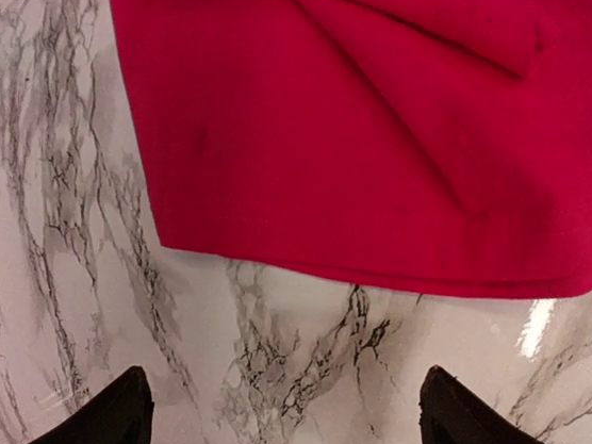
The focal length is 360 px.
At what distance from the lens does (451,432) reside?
0.247 ft

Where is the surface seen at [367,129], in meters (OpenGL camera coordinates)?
(0.025, 0.032, -0.123)

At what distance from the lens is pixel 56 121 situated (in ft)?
0.570

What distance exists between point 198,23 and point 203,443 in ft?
0.706

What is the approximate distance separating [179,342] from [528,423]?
16.9 centimetres

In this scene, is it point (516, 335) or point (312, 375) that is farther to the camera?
point (312, 375)

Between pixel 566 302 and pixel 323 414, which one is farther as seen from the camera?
pixel 323 414

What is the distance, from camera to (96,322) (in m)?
0.187

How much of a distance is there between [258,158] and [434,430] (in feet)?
0.363

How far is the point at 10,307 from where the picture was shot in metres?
0.224

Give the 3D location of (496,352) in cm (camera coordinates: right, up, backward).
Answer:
(7.9, -5.2, -12.2)

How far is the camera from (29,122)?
0.183 metres

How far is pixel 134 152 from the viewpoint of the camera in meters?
0.158

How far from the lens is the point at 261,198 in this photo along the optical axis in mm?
138

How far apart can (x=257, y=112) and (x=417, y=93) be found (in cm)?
6.0

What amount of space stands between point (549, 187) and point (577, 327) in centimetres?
6.1

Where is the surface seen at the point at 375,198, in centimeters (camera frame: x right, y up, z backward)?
(2.8, 0.8, -12.7)

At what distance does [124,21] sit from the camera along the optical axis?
0.472 ft

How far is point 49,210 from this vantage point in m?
0.186

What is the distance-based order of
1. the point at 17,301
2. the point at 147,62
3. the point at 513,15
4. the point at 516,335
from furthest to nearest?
the point at 17,301 → the point at 147,62 → the point at 516,335 → the point at 513,15

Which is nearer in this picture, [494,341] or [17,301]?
[494,341]

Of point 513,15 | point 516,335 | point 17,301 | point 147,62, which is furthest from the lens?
point 17,301
